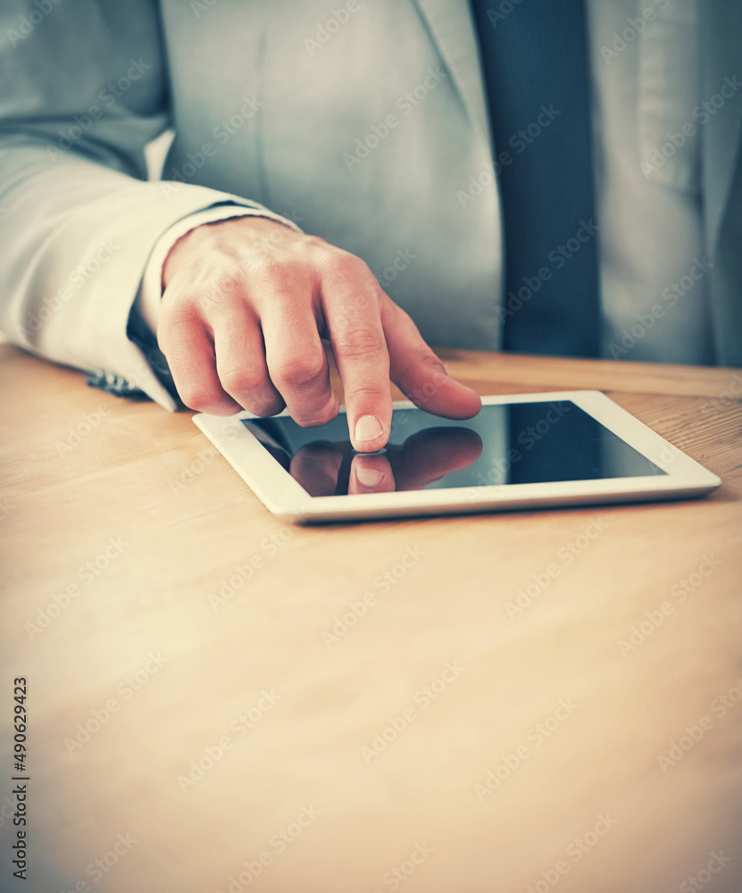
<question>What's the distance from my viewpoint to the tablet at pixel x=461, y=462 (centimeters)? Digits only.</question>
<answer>58.9</answer>
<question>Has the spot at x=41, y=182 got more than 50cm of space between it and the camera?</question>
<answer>Yes.</answer>
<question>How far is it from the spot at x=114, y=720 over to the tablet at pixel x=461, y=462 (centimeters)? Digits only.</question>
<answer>23.7</answer>
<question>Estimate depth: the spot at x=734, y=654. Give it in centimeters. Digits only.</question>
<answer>45.7</answer>
